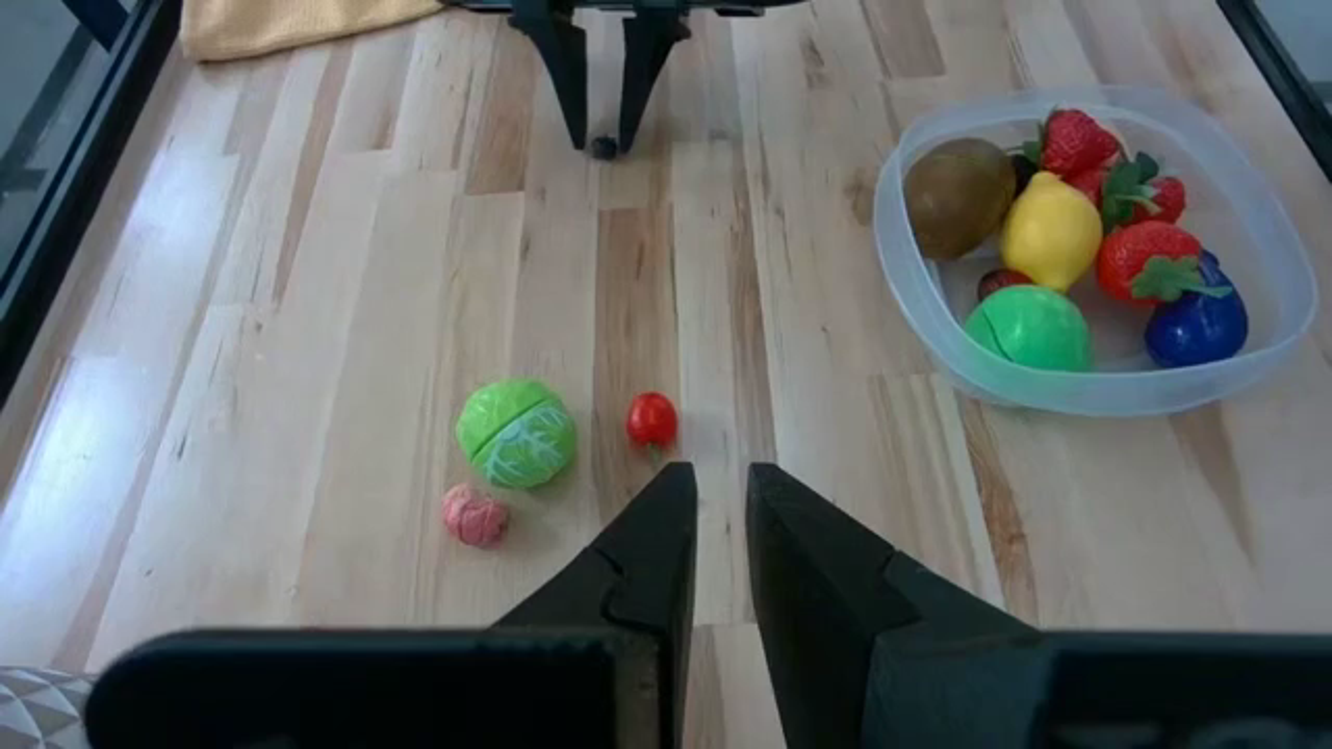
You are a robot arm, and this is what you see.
Coming at the green leafy ball at (515, 425) from the same side as the yellow lemon at (1052, 229): is that the left or right in the camera image?
Answer:
right
If the photo is cropped starting at the upper edge, would the green leafy ball at (515, 425) be removed before the yellow lemon at (1052, 229)?
Answer:
no
Placing a thin print of this photo face up on a lightbox and looking down, which side would the yellow lemon at (1052, 229) appear on: left or right?
Answer:
right
